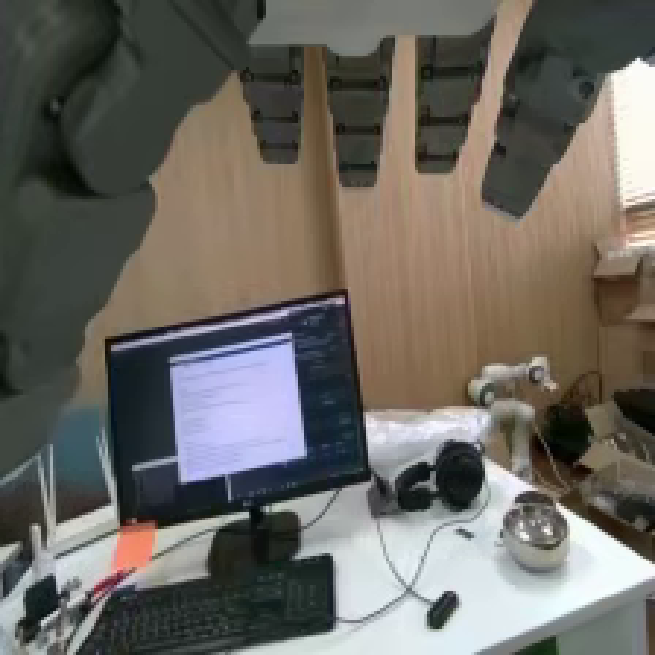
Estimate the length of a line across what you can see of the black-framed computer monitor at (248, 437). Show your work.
Actual span ≈ 54.1 cm
Opposite edges: (115, 455), (362, 423)
Span in the image = √((362 - 115)² + (455 - 423)²) = 249 px
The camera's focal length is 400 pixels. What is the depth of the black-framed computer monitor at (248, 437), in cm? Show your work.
Distance = focal length · actual span / span in the image = 400 · 54.1 / 249 = 86.9 cm
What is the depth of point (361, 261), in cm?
254.6
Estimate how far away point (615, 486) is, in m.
1.987
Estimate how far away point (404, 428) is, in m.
0.992
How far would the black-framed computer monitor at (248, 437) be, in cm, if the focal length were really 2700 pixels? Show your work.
Distance = focal length · actual span / span in the image = 2700 · 54.1 / 249 = 586.6 cm
